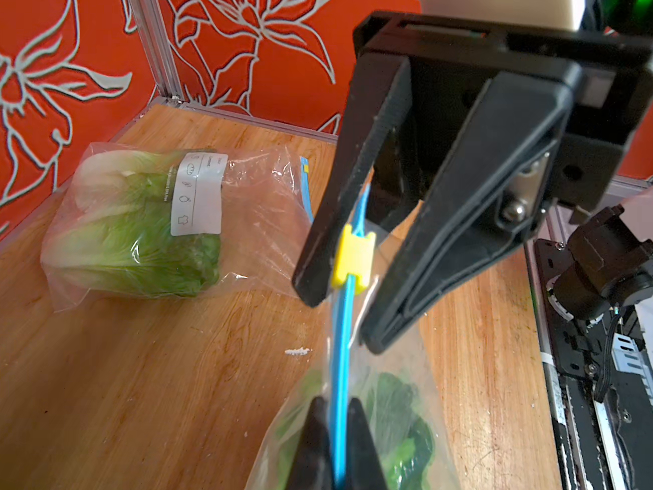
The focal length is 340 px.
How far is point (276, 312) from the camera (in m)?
0.425
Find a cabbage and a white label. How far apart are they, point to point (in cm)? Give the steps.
Cabbage: pixel (118, 251), depth ≈ 35.8 cm
White label: pixel (198, 211), depth ≈ 38.3 cm
Difference across the image ≈ 8.5 cm
Depth difference = 38.3 − 35.8 = 2.5 cm
Distance = √(difference across the image² + depth difference²) = √(8.5² + 2.5²) = 8.9 cm
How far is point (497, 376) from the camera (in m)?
0.399
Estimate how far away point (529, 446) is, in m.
0.356
